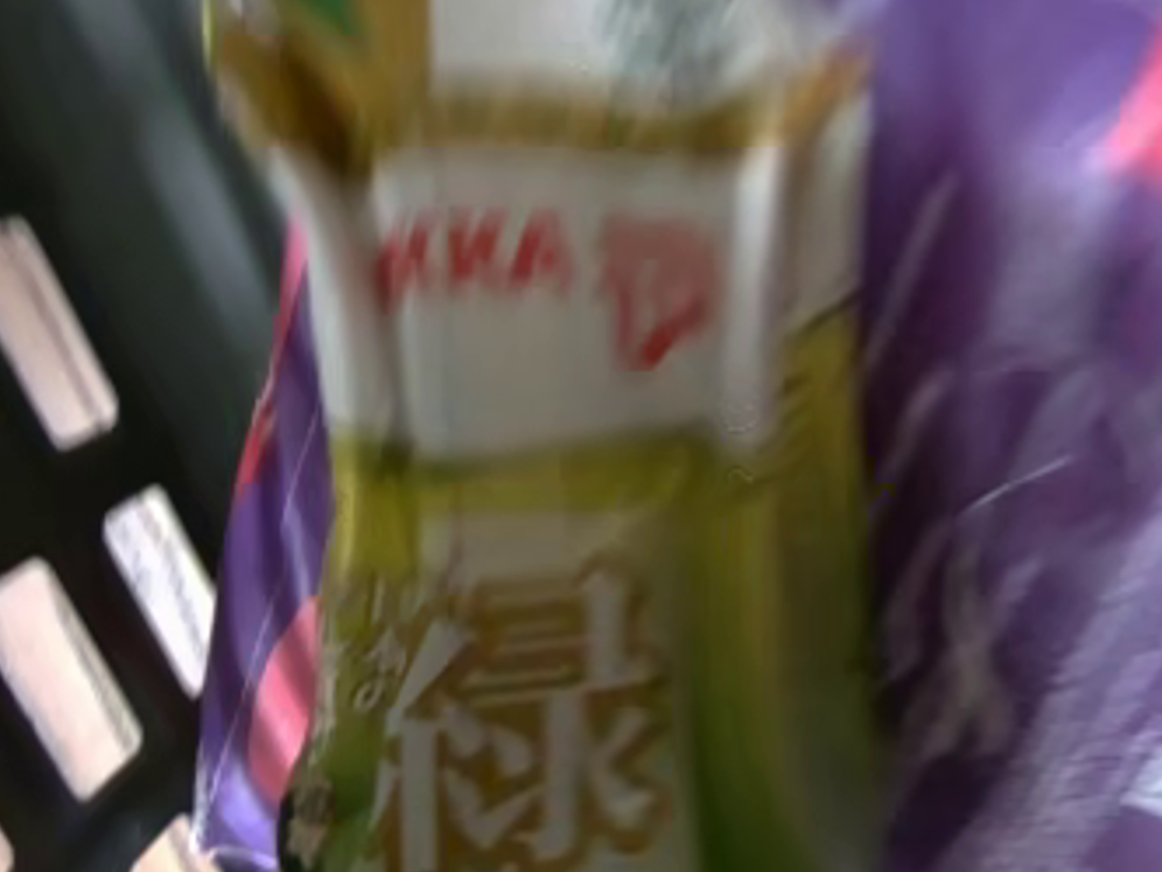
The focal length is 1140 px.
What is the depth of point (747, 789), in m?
0.084
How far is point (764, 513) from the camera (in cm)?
8.6
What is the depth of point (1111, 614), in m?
0.106
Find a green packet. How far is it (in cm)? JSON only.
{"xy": [551, 99], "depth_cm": 8.1}
